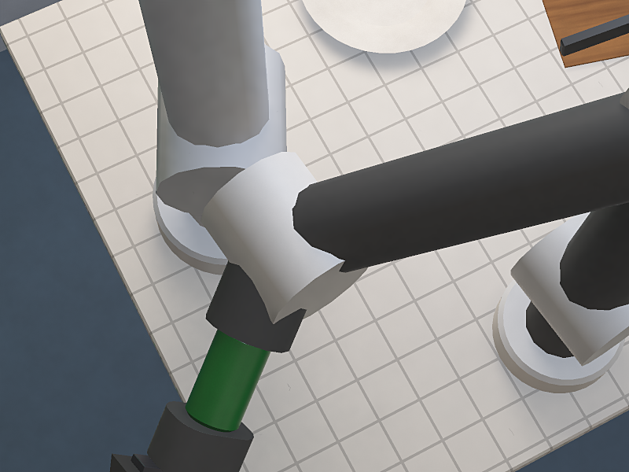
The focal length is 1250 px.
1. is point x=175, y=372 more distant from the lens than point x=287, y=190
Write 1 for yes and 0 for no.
1
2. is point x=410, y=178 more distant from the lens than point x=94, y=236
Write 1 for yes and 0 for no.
0
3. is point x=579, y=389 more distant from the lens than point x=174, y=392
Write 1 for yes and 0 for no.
0
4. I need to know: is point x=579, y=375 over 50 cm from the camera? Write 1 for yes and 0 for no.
1
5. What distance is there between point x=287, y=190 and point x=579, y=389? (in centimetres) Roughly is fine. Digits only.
36
